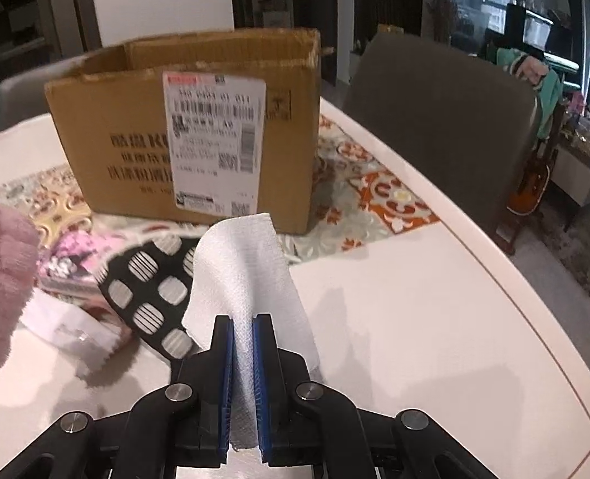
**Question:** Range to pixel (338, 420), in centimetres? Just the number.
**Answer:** 6.9

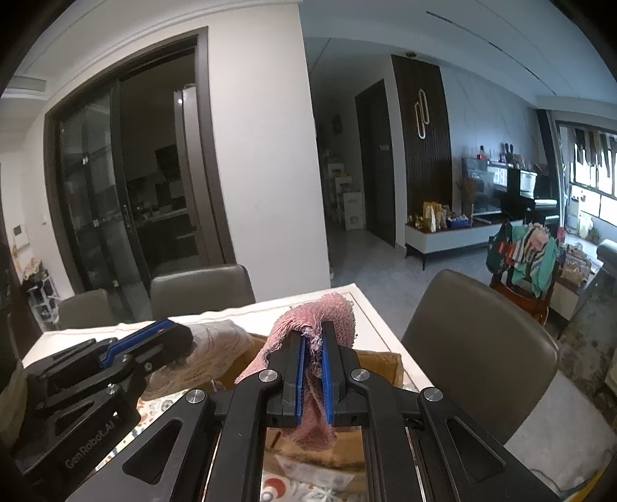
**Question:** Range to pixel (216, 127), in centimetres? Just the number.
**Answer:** 111.7

